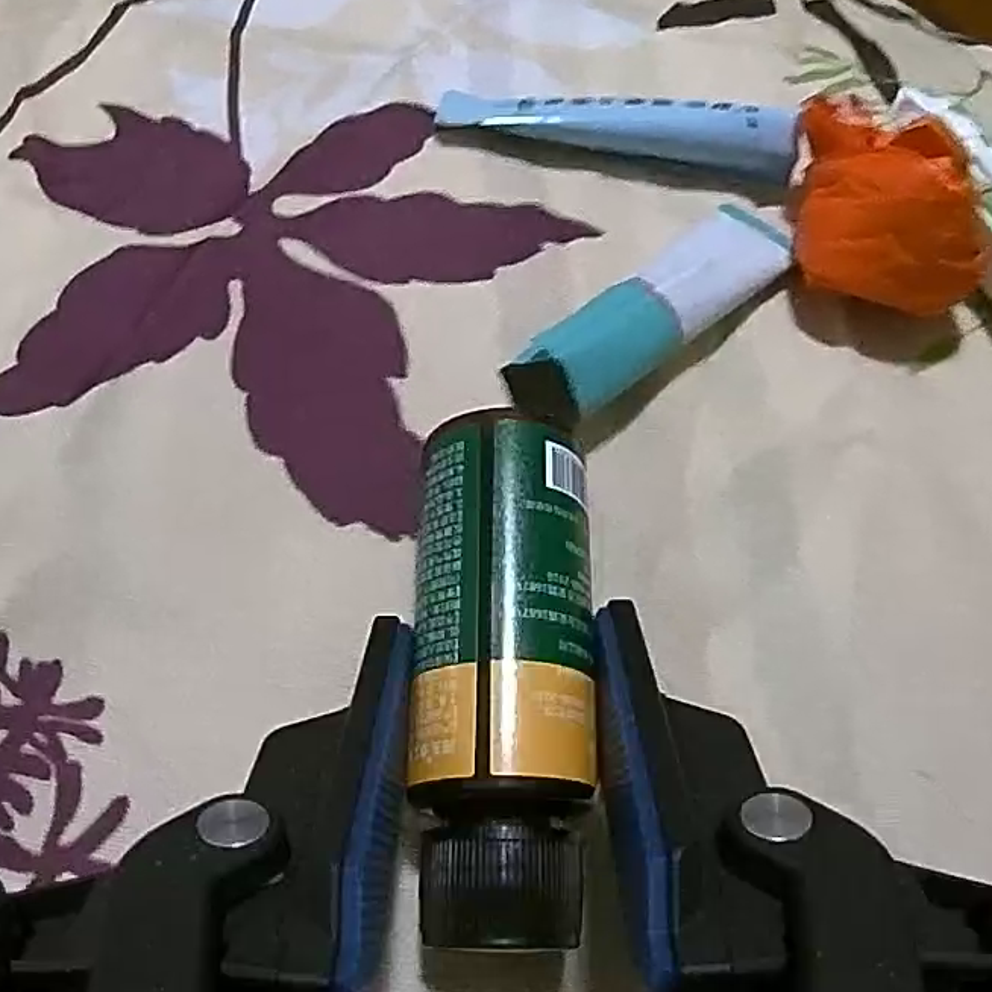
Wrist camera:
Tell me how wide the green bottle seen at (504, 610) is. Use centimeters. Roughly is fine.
About 2 cm

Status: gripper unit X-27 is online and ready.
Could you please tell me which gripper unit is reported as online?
The gripper unit reported as online is X-27.

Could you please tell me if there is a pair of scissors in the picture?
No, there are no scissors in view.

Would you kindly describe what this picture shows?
A black gripper with blue-lined jaws is positioned around a green and yellow labelled bottle with a black cap, with a light blue tube, a teal and white item and a crumpled orange object lying beyond it on leaf-patterned fabric.

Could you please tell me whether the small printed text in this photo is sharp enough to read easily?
No, the small text looks soft and blurry, so most of it is hard to read.

